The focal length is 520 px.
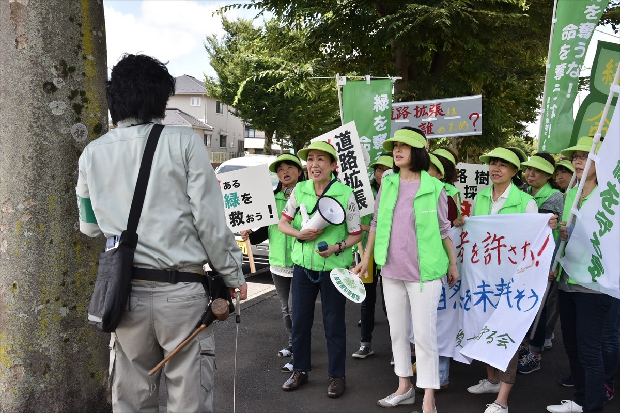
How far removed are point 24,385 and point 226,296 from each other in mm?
1314

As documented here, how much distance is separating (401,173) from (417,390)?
1965 millimetres

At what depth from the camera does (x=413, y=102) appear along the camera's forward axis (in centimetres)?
785

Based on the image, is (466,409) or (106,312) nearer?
(106,312)

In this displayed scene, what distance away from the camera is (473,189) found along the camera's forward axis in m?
6.61

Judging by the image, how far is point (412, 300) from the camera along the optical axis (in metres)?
3.96

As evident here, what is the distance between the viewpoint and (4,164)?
2859 mm

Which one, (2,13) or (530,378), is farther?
(530,378)

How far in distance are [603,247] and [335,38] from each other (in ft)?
25.7

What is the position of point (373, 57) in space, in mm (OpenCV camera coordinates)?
(1321, -3097, 10828)

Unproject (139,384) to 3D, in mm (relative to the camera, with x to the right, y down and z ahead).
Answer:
(-849, 891, 2609)

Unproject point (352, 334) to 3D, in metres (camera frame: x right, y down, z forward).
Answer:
(0.50, 1.51, 6.16)

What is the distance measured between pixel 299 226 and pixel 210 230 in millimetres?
2072

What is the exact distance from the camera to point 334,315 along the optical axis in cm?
438

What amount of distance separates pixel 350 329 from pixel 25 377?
405cm

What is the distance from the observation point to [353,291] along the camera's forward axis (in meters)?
4.03

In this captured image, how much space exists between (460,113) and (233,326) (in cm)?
443

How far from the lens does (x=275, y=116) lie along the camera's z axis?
28.8m

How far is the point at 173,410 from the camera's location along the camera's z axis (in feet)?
8.36

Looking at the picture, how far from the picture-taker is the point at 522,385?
4.71 meters

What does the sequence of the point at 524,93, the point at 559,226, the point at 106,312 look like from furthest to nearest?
the point at 524,93 > the point at 559,226 > the point at 106,312

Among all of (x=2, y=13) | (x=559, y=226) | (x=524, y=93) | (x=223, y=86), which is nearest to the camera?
(x=2, y=13)

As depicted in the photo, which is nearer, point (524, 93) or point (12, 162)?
point (12, 162)
